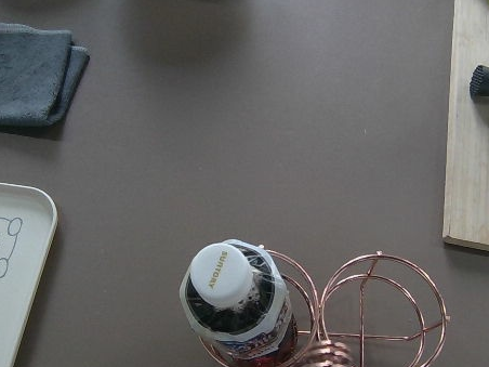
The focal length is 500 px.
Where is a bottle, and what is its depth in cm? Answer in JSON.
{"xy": [233, 292], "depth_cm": 27.6}
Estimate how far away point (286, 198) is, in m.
0.509
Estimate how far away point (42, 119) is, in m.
0.501
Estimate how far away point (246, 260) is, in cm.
28.4
